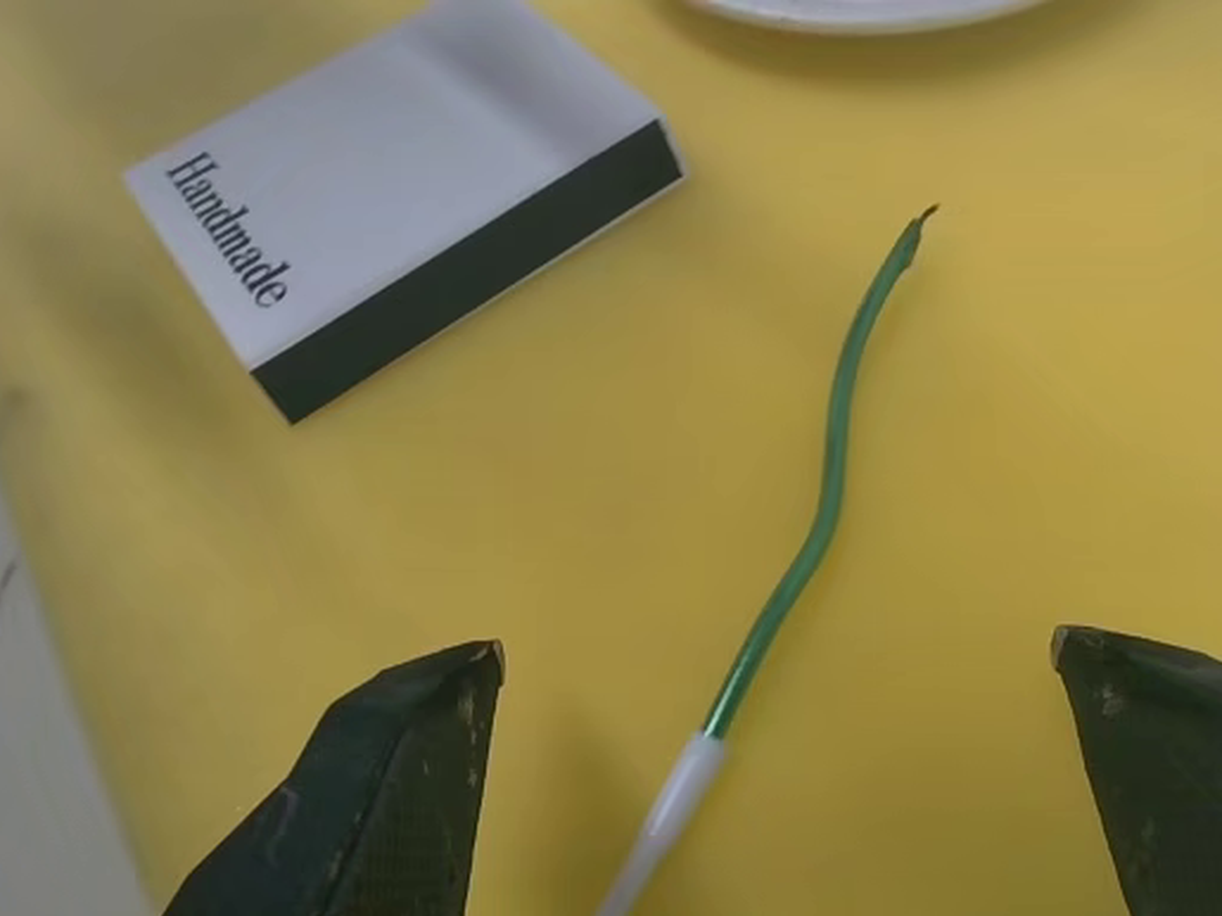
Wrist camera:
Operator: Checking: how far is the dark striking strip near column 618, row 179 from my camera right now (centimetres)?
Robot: 16.2cm.
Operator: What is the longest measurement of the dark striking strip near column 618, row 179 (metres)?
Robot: 0.081m.
